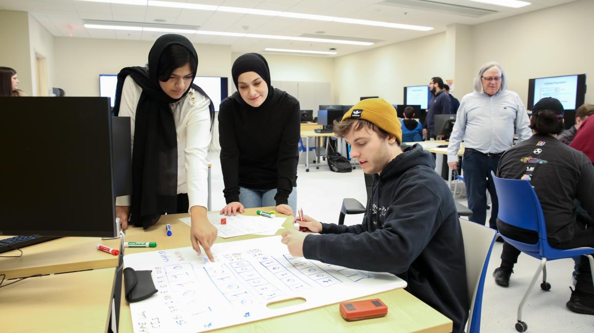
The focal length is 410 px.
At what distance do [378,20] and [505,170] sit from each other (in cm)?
639

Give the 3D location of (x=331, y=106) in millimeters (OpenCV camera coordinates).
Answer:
(897, -1548, 10586)

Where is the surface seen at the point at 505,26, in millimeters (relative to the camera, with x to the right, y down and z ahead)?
(4117, -2770, 8070)

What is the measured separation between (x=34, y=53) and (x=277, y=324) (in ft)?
29.5

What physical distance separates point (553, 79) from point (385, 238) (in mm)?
7494

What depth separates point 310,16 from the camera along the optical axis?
7.90m

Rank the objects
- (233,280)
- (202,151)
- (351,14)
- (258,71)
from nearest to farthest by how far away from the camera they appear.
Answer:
(233,280) < (202,151) < (258,71) < (351,14)

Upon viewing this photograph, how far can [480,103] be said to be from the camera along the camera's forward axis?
3484mm

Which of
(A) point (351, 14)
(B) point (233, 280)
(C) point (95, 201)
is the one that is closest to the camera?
(C) point (95, 201)

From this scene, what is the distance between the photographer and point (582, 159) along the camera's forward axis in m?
2.23

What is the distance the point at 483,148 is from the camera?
11.3 ft

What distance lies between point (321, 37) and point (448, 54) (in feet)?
9.96

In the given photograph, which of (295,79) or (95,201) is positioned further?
(295,79)

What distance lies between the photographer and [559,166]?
2.26 m

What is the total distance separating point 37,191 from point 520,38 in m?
8.78

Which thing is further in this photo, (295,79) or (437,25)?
(295,79)

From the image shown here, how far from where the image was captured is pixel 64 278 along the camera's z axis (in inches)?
39.1

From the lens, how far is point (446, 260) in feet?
3.88

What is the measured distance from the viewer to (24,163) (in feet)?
2.79

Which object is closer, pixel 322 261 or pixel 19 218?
pixel 19 218

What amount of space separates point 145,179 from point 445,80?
896 cm

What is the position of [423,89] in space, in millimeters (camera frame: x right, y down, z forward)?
(3130, -1898, 10117)

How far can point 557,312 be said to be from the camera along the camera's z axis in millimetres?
2336
